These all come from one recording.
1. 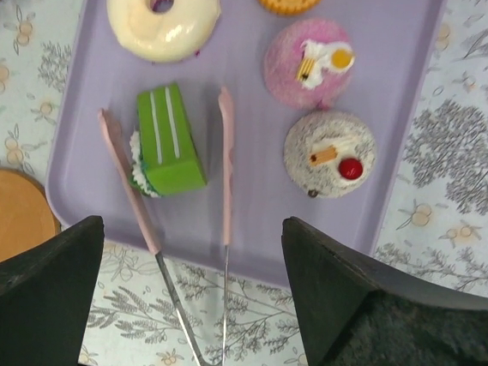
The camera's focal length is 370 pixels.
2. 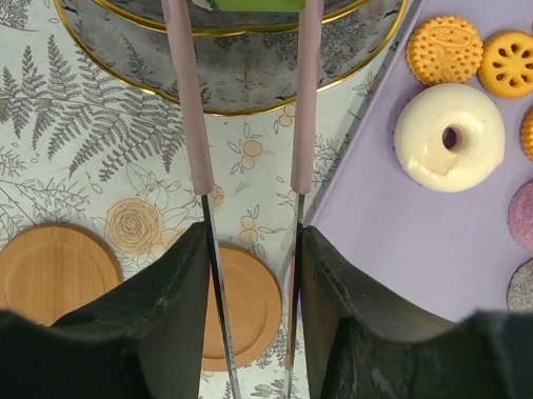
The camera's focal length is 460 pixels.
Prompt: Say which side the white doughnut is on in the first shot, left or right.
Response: left

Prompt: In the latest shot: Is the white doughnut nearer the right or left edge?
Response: right

